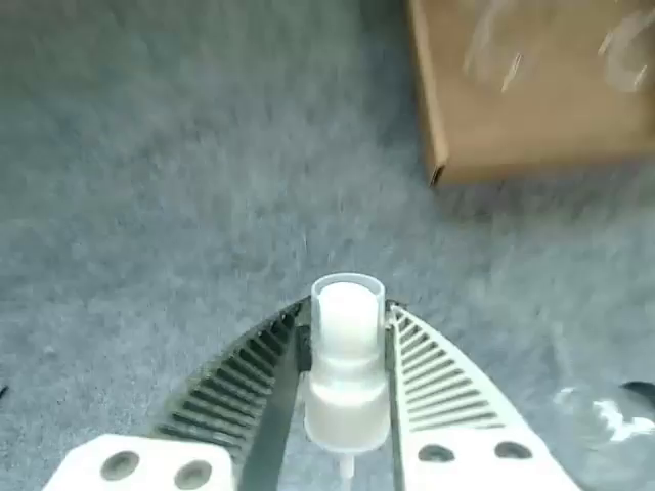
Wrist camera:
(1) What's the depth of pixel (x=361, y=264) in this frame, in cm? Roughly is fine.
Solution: Approx. 27 cm
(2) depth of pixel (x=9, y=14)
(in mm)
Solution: Approx. 319 mm
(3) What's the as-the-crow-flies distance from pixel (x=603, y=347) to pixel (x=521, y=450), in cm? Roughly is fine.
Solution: Approx. 21 cm
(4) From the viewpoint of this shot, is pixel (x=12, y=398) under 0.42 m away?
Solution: Yes
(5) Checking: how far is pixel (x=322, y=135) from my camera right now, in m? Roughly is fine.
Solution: Approx. 0.29 m
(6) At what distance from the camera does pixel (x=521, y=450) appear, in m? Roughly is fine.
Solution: Approx. 0.08 m
